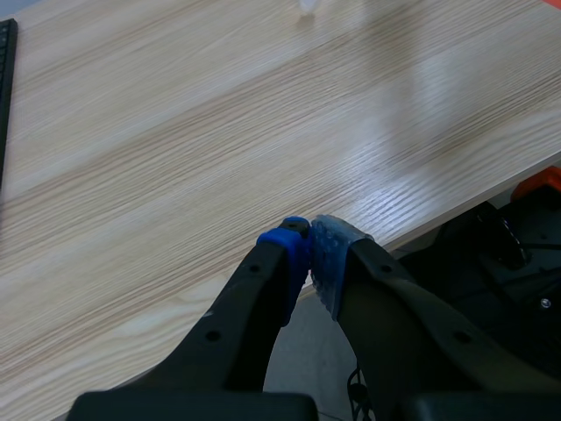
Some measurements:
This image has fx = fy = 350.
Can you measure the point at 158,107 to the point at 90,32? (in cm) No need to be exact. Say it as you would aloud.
twenty-one centimetres
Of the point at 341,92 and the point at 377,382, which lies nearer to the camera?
the point at 377,382
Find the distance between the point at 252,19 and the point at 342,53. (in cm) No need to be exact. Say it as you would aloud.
twelve centimetres
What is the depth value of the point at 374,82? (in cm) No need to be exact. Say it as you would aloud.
twenty-eight centimetres
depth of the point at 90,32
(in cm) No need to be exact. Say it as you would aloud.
forty-four centimetres
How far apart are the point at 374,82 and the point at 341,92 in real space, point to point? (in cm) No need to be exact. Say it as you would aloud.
three centimetres
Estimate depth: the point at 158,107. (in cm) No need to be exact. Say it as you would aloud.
thirty-three centimetres
